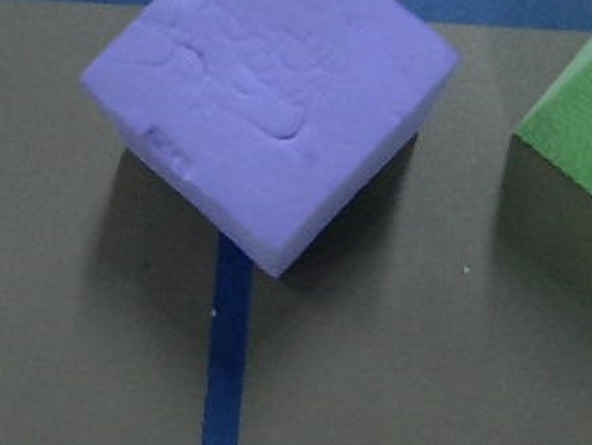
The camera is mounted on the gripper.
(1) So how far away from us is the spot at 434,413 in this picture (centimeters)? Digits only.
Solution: 23.5
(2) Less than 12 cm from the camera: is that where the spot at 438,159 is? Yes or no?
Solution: No.
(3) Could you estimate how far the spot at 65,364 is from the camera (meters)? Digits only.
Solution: 0.235
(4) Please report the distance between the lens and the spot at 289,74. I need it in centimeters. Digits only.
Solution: 18.9
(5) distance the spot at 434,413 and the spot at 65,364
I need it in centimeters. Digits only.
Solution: 10.2
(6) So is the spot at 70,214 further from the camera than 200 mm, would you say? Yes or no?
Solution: Yes.
